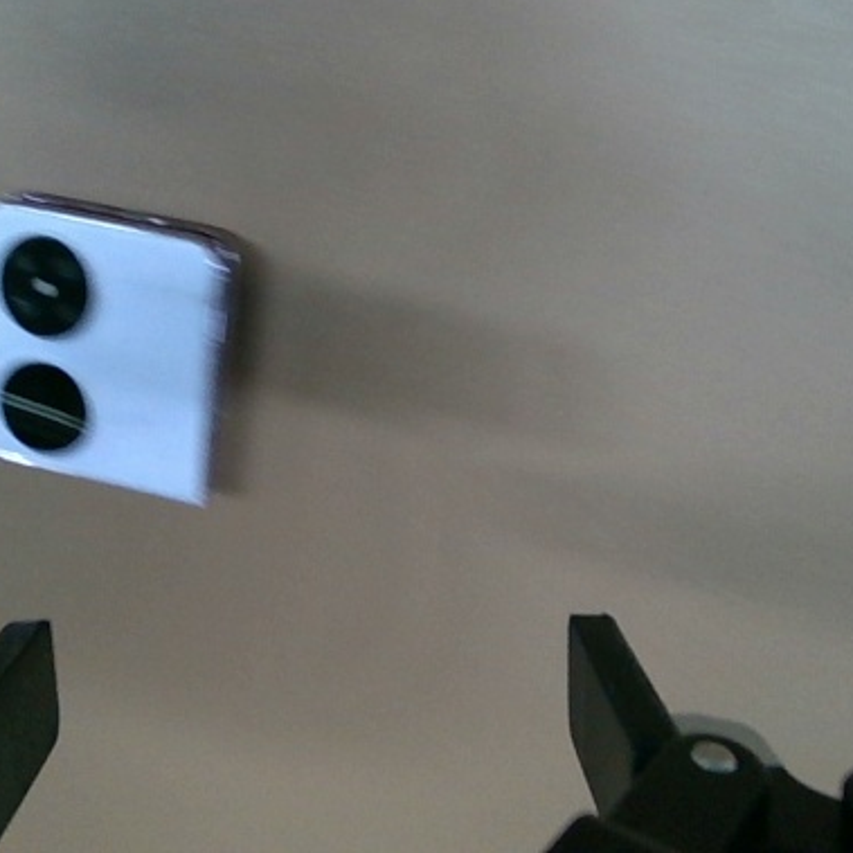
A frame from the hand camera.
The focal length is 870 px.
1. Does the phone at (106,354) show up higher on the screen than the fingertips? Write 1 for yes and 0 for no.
1
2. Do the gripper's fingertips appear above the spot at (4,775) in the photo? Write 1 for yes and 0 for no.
1
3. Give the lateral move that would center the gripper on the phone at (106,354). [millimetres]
66 left
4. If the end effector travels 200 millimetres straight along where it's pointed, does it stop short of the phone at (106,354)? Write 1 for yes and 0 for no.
0
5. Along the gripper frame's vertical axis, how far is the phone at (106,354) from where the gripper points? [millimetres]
38 up
